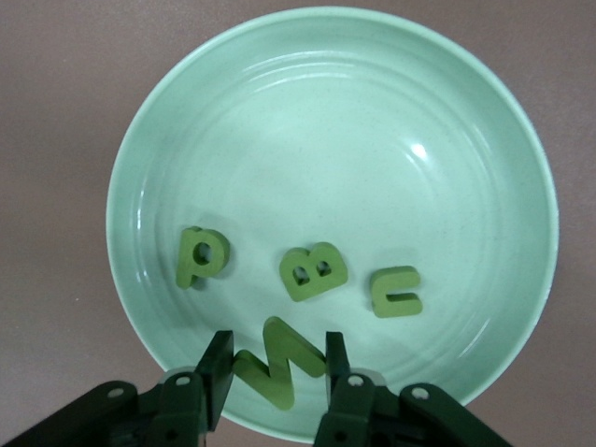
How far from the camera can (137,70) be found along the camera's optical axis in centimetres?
17.9

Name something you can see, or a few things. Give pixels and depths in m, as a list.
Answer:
- green zigzag letter [278,370]: 0.151 m
- plate [354,138]: 0.168 m

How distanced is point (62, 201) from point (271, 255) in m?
0.12

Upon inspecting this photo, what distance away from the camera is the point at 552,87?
157 millimetres

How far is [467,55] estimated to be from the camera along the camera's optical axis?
0.439ft

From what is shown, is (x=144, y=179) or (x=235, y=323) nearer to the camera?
(x=144, y=179)

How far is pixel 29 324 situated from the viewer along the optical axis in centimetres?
21.9

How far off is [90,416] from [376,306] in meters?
0.12

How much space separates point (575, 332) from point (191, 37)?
9.33 inches

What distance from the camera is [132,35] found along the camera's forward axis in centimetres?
17.6

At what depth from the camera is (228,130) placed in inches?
6.83

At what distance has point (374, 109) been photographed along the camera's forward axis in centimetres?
16.3

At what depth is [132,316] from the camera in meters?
0.18

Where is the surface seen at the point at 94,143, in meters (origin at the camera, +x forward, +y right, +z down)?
(0.190, -0.107, -0.042)

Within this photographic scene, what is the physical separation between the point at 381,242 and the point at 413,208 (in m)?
0.02

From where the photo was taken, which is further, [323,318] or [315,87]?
[323,318]

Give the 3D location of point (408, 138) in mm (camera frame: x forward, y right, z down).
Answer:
(164, 50, -38)

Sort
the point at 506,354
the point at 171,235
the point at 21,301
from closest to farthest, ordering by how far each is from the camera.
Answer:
the point at 506,354
the point at 171,235
the point at 21,301
